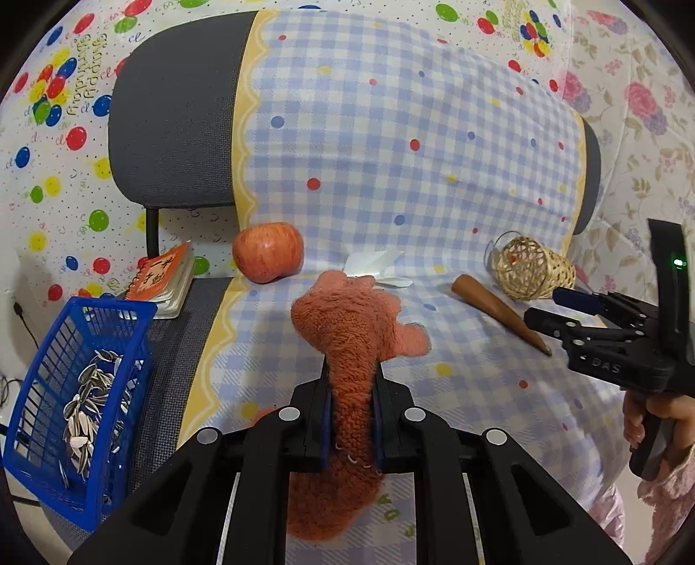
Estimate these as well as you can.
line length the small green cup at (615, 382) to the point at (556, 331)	not in this picture
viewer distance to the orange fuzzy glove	11.2 centimetres
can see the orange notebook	true
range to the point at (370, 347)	10.7 centimetres
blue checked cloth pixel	(456, 174)
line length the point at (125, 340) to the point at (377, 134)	32.8 centimetres
